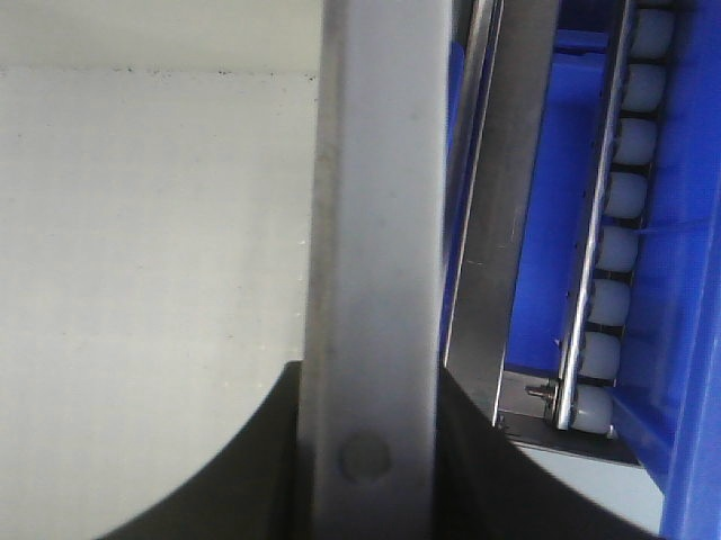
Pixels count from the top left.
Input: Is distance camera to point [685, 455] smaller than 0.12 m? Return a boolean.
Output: false
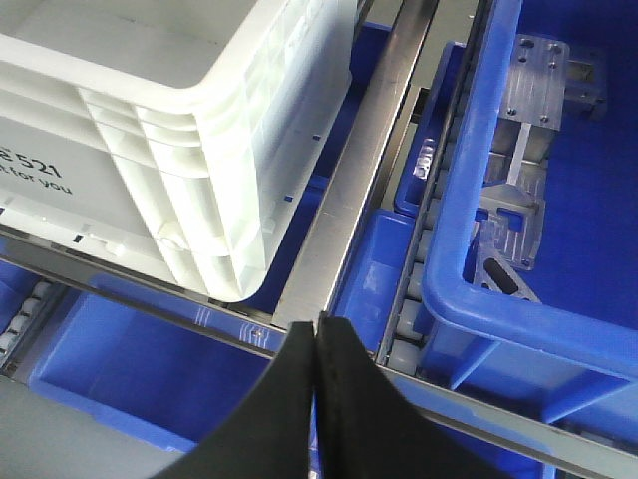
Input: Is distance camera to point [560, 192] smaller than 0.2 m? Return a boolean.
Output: false
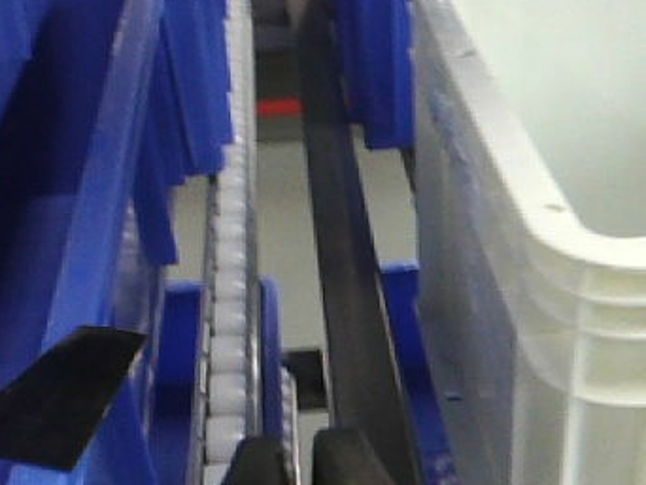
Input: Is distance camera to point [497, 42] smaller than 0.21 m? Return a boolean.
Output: false
